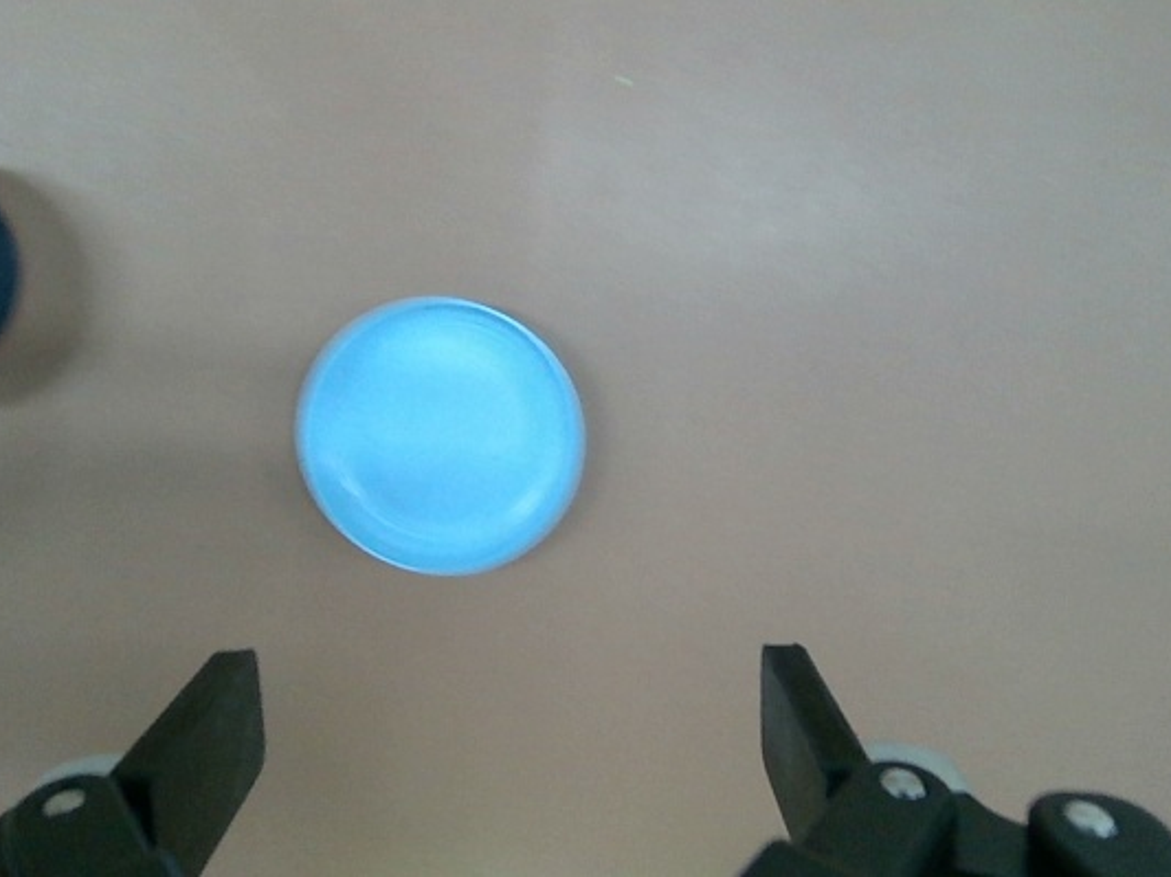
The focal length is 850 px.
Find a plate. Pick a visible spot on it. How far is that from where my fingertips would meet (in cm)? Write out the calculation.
Where the fingertips would meet: at (511, 662), depth ~ 16.4 cm
Plate: at (442, 436), depth ~ 62.0 cm
Ahead = object depth - fingertip depth = 62.0 - 16.4 = 45.6 cm
Right of the fingertips ~ -8.0 cm
Down from the fingertips ~ 0.1 cm
Total distance = sqrt(ahead**2 + right**2 + down**2) = sqrt(45.6**2 + (-8.0)**2 + 0.1**2) = 46.3 cm
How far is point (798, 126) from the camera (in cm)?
59.9
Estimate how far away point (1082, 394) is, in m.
0.619
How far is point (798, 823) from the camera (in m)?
0.122
